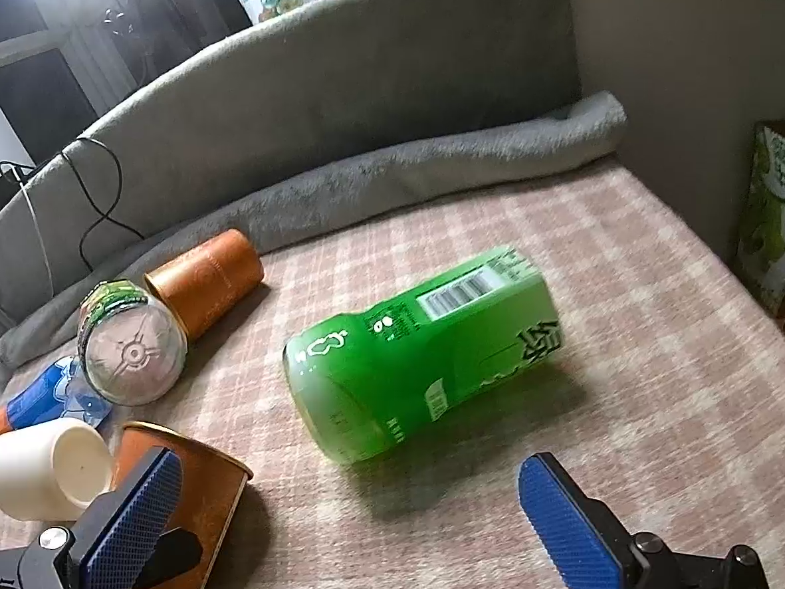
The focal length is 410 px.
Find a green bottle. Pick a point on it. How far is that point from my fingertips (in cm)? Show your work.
Where the fingertips would meet: pixel (350, 449), depth ~ 12.9 cm
Green bottle: pixel (369, 377), depth ~ 15.2 cm
Ahead = object depth - fingertip depth = 15.2 - 12.9 = 2.3 cm
Right of the fingertips ~ 0.7 cm
Down from the fingertips ~ -2.1 cm
Total distance = sqrt(ahead**2 + right**2 + down**2) = sqrt(2.3**2 + 0.7**2 + (-2.1)**2) = 3.2 cm
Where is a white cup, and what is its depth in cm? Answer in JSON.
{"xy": [47, 470], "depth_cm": 18.4}
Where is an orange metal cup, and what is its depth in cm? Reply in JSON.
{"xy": [210, 278], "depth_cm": 28.7}
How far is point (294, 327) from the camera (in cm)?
27.9
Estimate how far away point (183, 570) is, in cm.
13.2
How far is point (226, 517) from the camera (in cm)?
16.4
